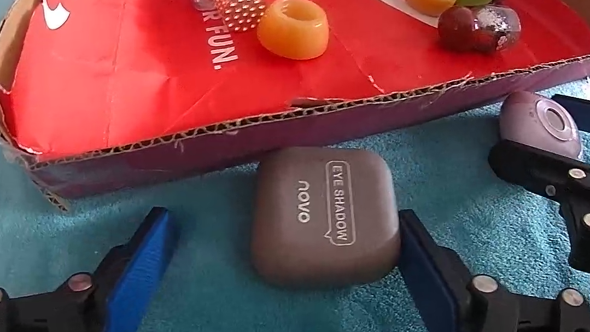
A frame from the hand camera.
**Question:** Can I get the width of the taupe eye shadow case @ (325, 216)? Tell me briefly.
**Answer:** Best guess: 47 millimetres.

**Question:** The taupe eye shadow case @ (325, 216) to the red-lined cardboard tray @ (186, 82), how far? Answer in a sentence.
**Answer:** I'd say 92 millimetres.

